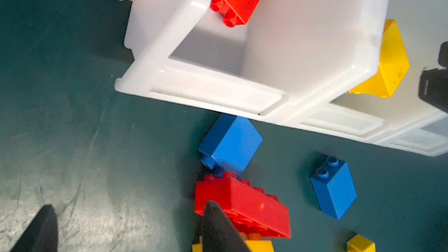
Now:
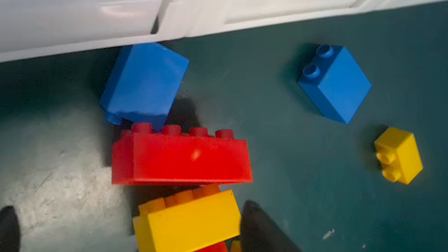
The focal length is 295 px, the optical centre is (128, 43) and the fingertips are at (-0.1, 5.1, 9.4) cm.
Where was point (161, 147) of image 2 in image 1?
[244, 192]
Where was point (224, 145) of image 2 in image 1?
[276, 206]
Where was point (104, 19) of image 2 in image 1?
[244, 98]
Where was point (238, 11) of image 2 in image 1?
[310, 118]
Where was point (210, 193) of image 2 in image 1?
[257, 239]
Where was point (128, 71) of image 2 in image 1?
[230, 133]
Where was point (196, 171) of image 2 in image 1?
[261, 217]
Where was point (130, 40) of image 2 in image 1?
[244, 114]
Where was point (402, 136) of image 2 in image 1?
[368, 243]
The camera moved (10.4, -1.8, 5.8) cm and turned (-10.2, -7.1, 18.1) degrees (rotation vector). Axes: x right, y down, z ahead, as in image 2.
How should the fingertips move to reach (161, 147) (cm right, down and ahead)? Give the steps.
Match in image 1: (244, 192)
Lens distortion: small
Corrected for the turn = (244, 192) rotated by (10.2, 7.1, -18.1) degrees = (313, 91)
Shift in x = 313 - 161 = 152 px
Pixels from centre = 313 - 128 = 185 px
Depth = (focal length · move right - pixels from centre · move ahead) / shift = (295 · 10.4 - 185 · 5.8) / 152 = (3068 - 1073) / 152 = 1995 / 152 = 13.1 cm
Right of the camera ≈ 1.5 cm
Down from the camera ≈ 4.3 cm
Offset = (right, down, depth) - fingertips = (1.5, 4.3, 13.1) - (-0.1, 5.1, 9.4) = (1.6, -0.8, 3.7) cm
Between the fingers? no
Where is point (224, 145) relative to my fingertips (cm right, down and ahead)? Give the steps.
Match in image 1: (276, 206)
Lens distortion: small
Corrected for the turn = (276, 206) rotated by (10.2, 7.1, -18.1) degrees = (350, 95)
Shift in x = 350 - 224 = 126 px
Pixels from centre = 350 - 128 = 222 px
Depth = (focal length · move right - pixels from centre · move ahead) / shift = (295 · 10.4 - 222 · 5.8) / 126 = (3068 - 1287.6) / 126 = 1780.4 / 126 = 14.1 cm
Right of the camera ≈ 4.6 cm
Down from the camera ≈ 4.6 cm
Offset = (right, down, depth) - fingertips = (4.6, 4.6, 14.1) - (-0.1, 5.1, 9.4) = (4.7, -0.5, 4.7) cm
Between the fingers? no
